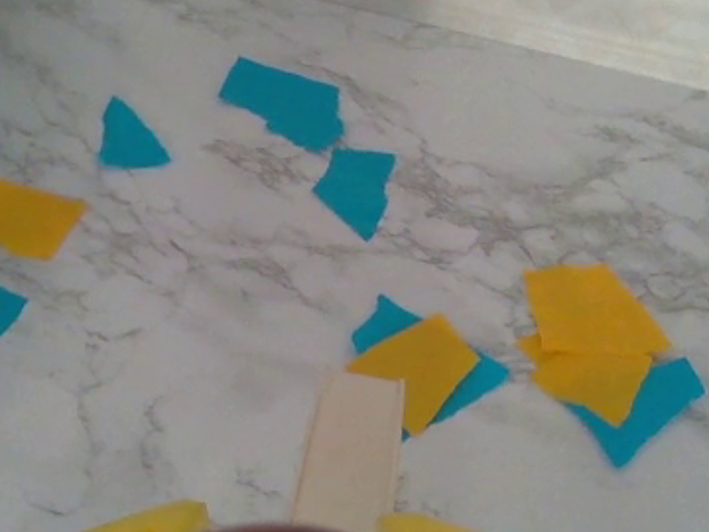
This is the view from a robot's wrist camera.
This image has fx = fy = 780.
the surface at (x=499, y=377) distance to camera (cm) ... 41.3
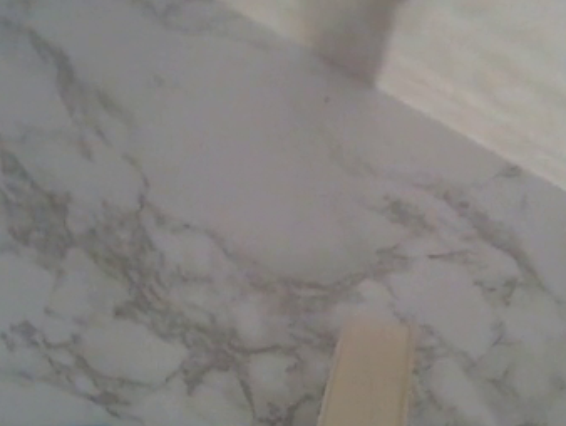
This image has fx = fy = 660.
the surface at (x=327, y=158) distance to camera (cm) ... 33.2
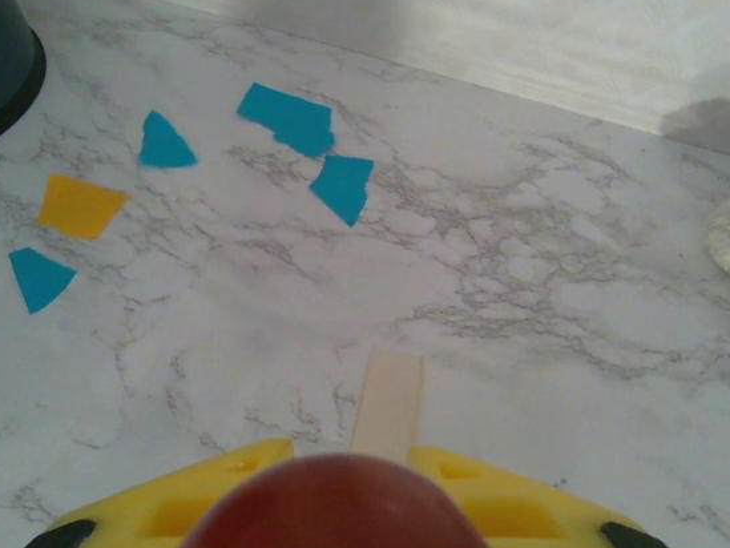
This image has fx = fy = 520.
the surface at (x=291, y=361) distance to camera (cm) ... 33.2
